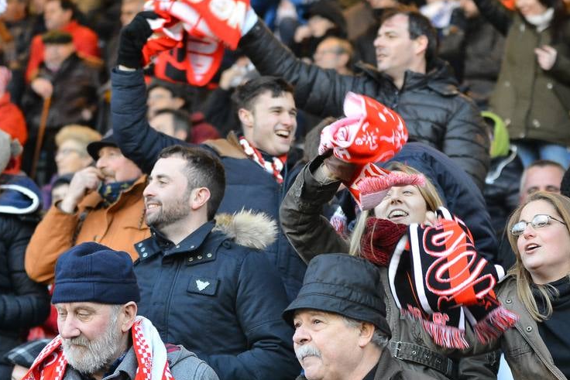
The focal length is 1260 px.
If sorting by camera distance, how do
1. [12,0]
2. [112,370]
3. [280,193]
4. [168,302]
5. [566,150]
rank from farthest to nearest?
[12,0]
[566,150]
[280,193]
[168,302]
[112,370]

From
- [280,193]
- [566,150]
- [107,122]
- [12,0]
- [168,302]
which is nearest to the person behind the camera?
[168,302]

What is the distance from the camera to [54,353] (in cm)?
413

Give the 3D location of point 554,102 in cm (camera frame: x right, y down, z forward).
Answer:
(179, -58, 836)

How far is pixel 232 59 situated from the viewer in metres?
9.63

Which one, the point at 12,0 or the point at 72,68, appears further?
the point at 12,0

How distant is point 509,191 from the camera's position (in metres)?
7.60

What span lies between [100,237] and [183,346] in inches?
49.2

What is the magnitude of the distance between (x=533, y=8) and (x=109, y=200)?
12.0ft

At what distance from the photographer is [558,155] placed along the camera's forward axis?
27.1 feet

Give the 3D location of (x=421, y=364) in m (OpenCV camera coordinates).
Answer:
(0.48, 0.61, 4.37)

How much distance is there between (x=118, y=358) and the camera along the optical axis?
4.03m

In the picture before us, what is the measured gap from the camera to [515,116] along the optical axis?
27.6ft

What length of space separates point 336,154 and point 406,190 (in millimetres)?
408

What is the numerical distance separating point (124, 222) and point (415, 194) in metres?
1.74

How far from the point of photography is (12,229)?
6165mm

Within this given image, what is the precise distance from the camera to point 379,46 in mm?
6400

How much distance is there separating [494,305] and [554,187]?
2.66 meters

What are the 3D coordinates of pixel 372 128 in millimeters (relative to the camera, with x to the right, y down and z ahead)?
(294, -206, 4255)

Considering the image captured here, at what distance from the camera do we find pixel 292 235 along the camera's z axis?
15.3 ft

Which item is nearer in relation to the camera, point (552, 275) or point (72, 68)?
point (552, 275)

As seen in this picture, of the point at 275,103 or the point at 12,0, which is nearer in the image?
the point at 275,103

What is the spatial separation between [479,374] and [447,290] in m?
0.66
